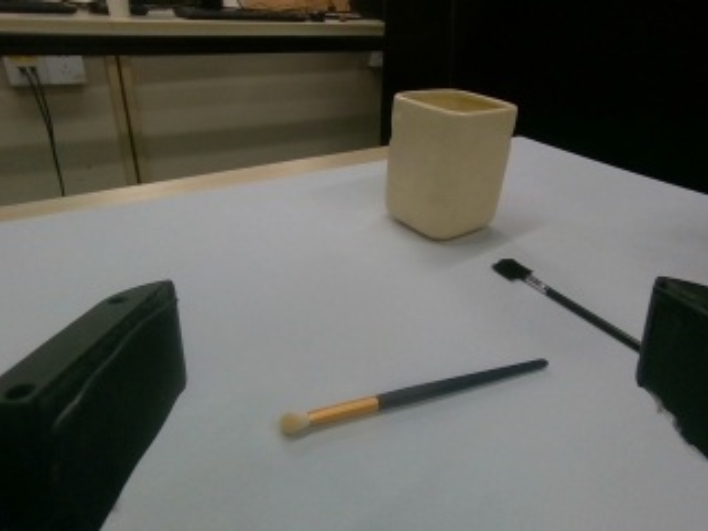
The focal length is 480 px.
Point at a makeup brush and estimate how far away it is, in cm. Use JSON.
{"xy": [370, 403], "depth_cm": 24.1}
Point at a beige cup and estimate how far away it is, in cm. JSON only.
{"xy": [452, 125], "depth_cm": 35.9}
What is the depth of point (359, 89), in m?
1.82
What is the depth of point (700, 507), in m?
0.21
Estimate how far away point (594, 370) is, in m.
0.28
